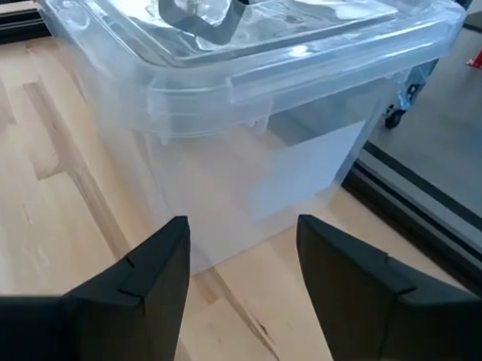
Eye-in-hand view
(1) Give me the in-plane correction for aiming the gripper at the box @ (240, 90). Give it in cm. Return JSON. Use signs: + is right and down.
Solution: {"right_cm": -0.1, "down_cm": -4.5}
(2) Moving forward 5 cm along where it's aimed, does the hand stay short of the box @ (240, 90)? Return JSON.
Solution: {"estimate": false}
